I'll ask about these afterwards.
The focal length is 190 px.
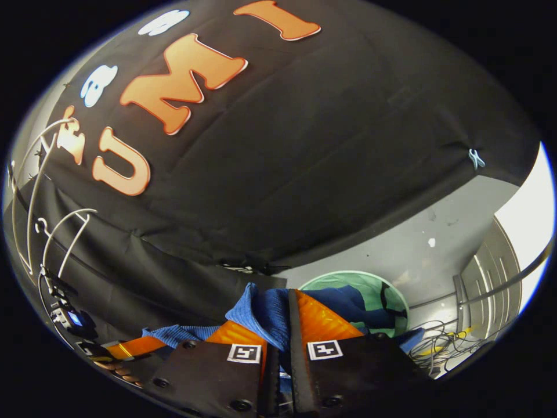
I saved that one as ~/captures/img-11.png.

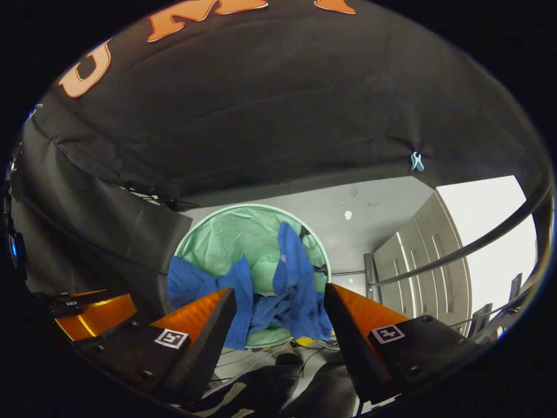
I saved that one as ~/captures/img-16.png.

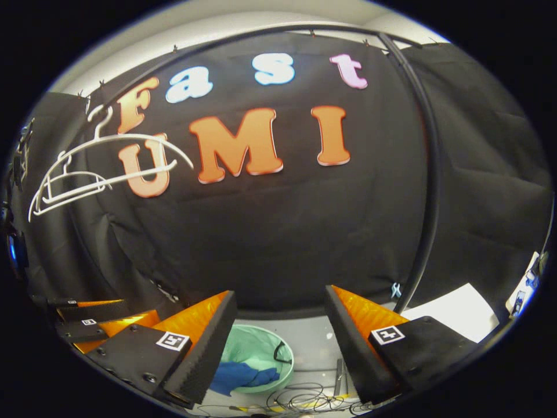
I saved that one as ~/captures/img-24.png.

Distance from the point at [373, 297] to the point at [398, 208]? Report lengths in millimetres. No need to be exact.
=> 803
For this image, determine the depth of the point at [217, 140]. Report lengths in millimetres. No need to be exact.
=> 710
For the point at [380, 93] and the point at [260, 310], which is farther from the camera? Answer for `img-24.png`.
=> point at [260, 310]
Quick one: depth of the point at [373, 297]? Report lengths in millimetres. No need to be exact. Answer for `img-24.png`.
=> 1145
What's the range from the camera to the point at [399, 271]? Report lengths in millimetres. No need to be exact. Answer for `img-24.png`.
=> 1082
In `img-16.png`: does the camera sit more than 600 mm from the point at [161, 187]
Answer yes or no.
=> yes
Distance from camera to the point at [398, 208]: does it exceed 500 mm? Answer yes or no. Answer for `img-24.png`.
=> yes
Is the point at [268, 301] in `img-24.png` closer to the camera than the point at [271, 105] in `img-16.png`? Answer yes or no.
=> no
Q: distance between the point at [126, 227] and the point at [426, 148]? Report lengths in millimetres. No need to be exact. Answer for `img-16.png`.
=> 1808
